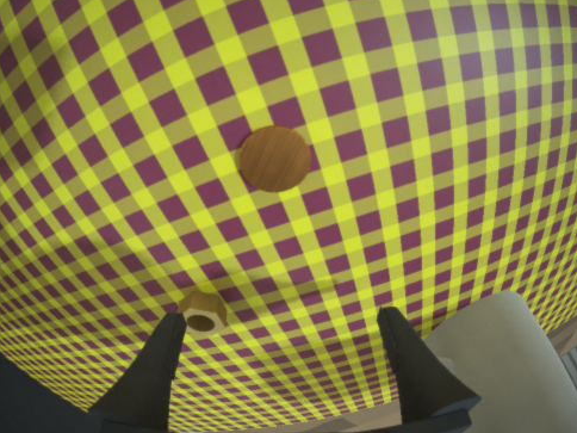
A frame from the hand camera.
> camera to the mug at (510, 402) distance pls
Tell me briefly.
Close to 9.4 cm.
> From this vantage point, how far off is the nut at (205, 307)? Answer in a sentence.
That's 11.6 cm.
> Ranking pixel (383, 294) and pixel (333, 228) by distance from the camera, which comes out farther? Answer in a sentence.
Pixel (383, 294) lies farther out.
> From this vantage point, how far off is the coin at (274, 159)? Answer in a sentence.
It's 8.9 cm away.
> What's the z-distance of pixel (550, 158) from the camera? Answer in a sentence.
It's 9.5 cm away.
> Let me know the depth of pixel (69, 274). Answer in a sentence.
That's 11.3 cm.
> Which is the far one, pixel (118, 36) or pixel (376, 372)? Answer in a sentence.
My answer is pixel (376, 372).
